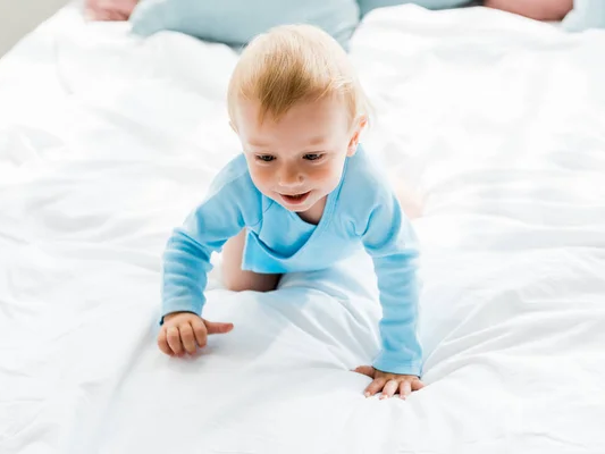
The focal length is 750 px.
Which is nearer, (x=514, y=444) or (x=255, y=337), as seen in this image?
(x=514, y=444)

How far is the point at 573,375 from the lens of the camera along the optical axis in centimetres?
85

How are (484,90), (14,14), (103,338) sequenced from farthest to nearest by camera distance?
(14,14) → (484,90) → (103,338)

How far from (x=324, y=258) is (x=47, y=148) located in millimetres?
627

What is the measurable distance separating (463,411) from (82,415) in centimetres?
43

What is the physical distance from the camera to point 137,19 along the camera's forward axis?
177 cm

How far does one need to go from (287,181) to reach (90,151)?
2.07ft

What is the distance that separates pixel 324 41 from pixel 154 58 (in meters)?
0.90

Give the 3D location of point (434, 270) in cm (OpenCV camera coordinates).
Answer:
(19, 6, 108)

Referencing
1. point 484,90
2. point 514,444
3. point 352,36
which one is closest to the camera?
point 514,444

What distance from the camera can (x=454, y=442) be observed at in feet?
2.57

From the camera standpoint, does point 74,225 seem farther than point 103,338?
Yes

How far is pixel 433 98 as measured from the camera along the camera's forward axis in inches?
60.4

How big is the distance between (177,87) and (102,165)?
334 mm

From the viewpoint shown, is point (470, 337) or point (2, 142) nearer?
point (470, 337)

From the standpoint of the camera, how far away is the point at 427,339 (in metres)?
1.01

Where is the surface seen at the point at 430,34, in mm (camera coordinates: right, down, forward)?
(303, -454, 1758)

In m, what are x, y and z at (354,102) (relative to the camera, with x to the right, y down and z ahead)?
(0.06, -0.14, 0.86)

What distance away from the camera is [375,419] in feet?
2.74

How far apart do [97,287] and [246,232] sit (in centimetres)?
23

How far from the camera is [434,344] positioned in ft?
3.29

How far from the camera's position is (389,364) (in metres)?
0.94

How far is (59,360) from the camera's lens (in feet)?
3.04
